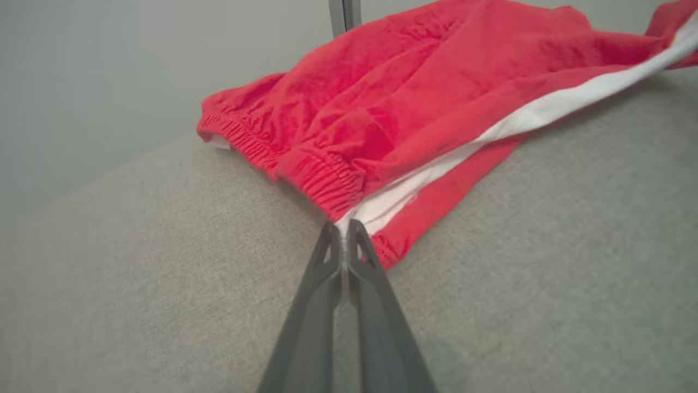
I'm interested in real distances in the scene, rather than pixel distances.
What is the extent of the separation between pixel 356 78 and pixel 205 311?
0.16m

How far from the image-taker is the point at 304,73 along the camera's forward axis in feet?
0.56

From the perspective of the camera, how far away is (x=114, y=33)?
1.084 ft

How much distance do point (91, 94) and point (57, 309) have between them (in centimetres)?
36.2

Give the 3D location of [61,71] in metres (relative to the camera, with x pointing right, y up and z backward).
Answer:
(-0.367, 0.176, -0.323)

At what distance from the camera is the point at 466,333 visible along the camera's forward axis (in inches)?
4.40

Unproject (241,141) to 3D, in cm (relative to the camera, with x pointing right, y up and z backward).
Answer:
(-6.0, 3.8, -15.1)

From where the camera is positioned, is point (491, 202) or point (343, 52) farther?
point (343, 52)

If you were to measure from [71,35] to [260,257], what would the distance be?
1.351 ft

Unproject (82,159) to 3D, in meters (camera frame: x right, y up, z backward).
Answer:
(-0.412, 0.076, -0.401)

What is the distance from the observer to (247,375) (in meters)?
0.11

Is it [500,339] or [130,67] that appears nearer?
[500,339]

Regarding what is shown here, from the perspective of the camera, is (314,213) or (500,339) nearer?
(500,339)

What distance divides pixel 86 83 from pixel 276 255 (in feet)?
1.38

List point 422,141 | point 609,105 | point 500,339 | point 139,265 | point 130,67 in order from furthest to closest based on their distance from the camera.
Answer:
point 130,67
point 609,105
point 139,265
point 422,141
point 500,339

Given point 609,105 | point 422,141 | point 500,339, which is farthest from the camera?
point 609,105

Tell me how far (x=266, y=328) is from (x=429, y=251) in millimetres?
85

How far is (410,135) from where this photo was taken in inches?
5.54

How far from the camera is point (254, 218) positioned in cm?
15.8

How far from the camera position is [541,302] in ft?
0.38

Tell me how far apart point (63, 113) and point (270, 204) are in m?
0.41

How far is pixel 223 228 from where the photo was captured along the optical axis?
15.7 centimetres

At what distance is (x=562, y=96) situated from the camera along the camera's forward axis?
14.0 cm
